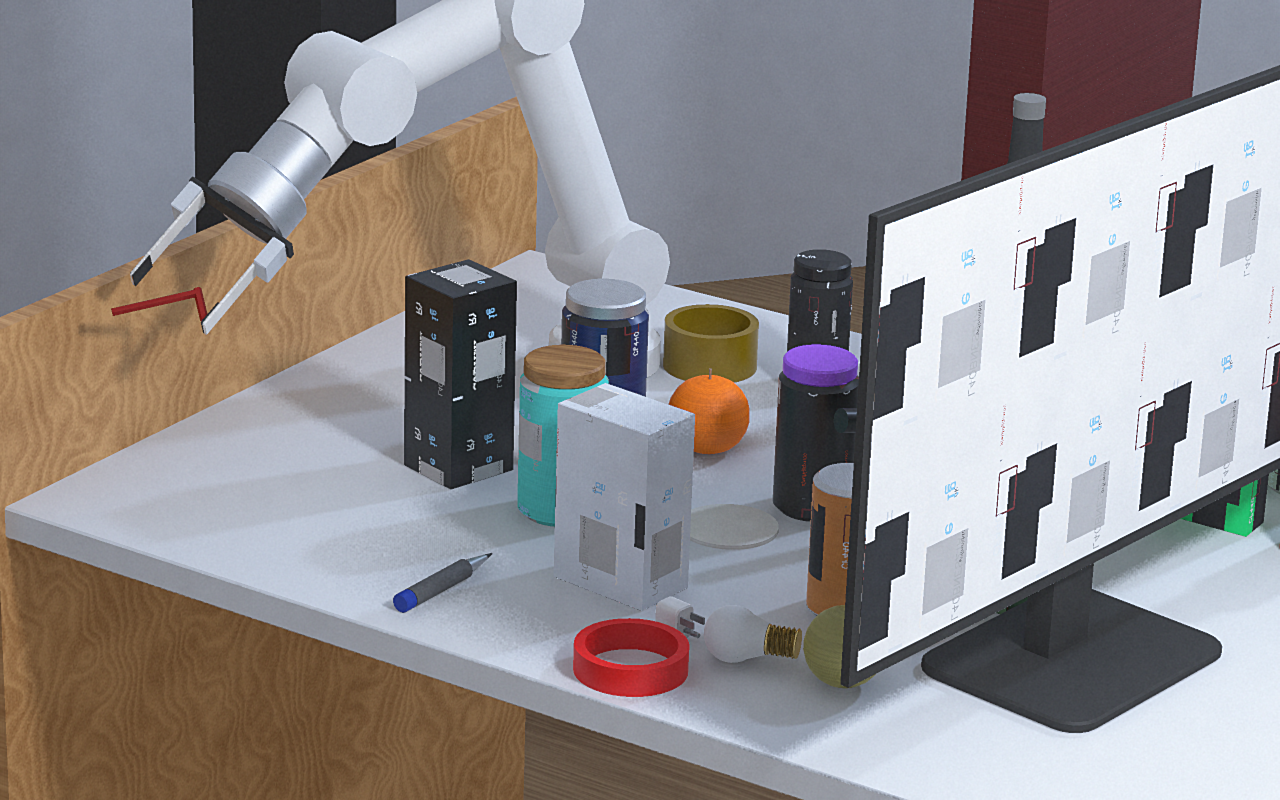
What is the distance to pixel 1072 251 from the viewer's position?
270.1 cm

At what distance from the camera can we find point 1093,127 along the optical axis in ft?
14.235

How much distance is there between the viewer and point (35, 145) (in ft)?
18.746

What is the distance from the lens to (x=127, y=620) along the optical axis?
3.292 meters

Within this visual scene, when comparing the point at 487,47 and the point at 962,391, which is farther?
the point at 487,47

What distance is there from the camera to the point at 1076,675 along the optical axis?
2.842 m

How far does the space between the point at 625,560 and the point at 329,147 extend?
1.606ft

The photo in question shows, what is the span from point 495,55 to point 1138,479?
3.197 m

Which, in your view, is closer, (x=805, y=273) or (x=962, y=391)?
(x=962, y=391)

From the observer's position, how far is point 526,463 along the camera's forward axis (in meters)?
3.085

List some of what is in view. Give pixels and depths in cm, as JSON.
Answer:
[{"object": "jar", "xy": [820, 299], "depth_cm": 335.1}, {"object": "coaster", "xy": [732, 526], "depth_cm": 310.2}]

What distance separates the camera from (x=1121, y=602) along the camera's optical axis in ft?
9.745

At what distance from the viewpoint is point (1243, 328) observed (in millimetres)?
2934

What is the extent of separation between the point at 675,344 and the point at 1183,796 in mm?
903

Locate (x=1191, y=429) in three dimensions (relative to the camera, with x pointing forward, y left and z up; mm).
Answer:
(2917, -458, -25)

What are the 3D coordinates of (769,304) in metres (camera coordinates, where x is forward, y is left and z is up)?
(6.149, -0.227, 0.167)

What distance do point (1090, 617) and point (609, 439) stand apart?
0.431 metres

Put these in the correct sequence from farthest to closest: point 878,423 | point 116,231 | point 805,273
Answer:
point 116,231 → point 805,273 → point 878,423
